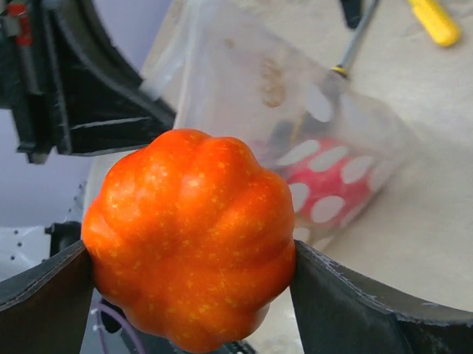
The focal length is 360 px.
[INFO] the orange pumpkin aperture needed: 0.068 m
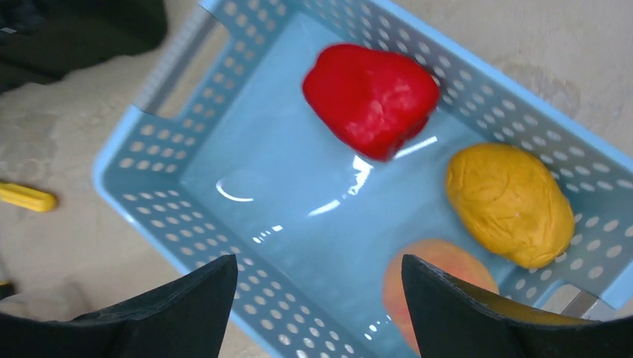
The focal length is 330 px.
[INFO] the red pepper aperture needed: 0.085 m
